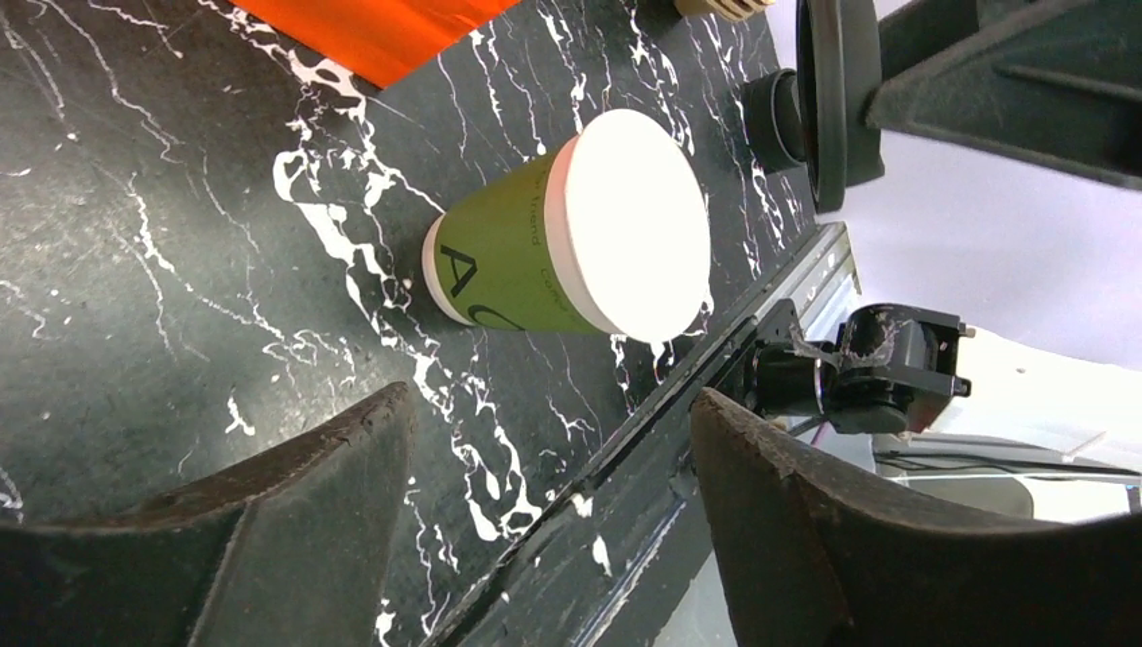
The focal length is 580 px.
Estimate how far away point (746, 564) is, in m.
0.102
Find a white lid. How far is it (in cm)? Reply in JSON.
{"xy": [632, 192], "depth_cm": 21.3}
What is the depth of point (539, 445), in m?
0.323
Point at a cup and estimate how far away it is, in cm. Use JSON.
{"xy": [568, 252], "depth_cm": 19.3}
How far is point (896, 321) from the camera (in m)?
0.405
